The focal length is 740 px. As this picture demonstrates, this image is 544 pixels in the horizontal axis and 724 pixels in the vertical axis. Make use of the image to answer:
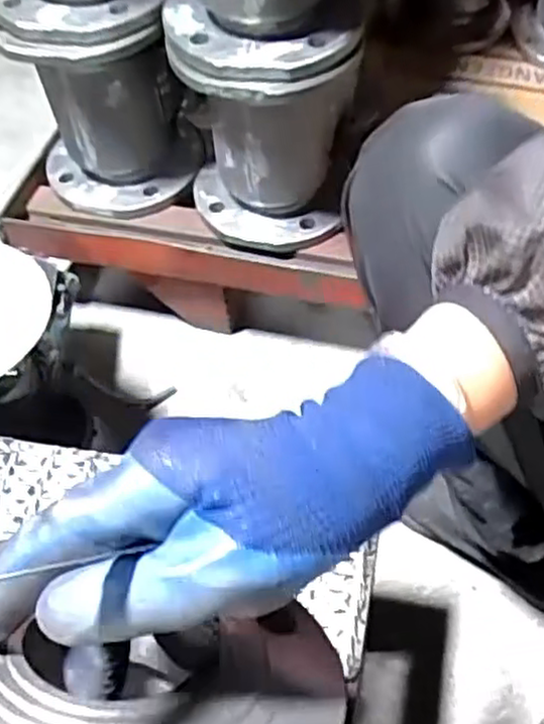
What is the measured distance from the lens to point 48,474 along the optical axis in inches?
22.44

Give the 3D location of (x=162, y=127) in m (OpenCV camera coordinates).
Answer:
(-0.124, -0.270, 0.869)

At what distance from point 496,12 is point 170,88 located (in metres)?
0.51

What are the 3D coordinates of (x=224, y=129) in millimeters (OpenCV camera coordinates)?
(-44, -220, 712)

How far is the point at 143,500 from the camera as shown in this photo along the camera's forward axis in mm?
236

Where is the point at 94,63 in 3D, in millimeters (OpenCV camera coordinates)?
(-160, -272, 691)

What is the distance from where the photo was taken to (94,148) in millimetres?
810

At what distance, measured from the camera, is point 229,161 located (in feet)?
2.52

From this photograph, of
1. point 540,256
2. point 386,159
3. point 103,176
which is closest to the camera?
point 540,256

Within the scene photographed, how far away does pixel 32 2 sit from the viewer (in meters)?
0.69

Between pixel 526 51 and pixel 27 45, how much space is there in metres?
0.65

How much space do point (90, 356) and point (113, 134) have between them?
26.8 centimetres

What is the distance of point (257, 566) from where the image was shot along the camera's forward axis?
8.97 inches

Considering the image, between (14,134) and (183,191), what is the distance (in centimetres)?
42.8

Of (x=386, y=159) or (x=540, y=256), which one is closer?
(x=540, y=256)

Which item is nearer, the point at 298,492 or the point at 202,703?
the point at 298,492

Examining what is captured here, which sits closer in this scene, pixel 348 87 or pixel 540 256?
pixel 540 256

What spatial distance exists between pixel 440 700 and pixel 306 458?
0.50 meters

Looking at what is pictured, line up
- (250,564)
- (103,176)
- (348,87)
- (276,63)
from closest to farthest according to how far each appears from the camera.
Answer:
(250,564) → (276,63) → (348,87) → (103,176)

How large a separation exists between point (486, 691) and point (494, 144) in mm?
488

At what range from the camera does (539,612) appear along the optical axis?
2.207 feet

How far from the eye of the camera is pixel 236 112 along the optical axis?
683 mm

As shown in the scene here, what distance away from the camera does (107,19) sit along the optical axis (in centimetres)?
68.8
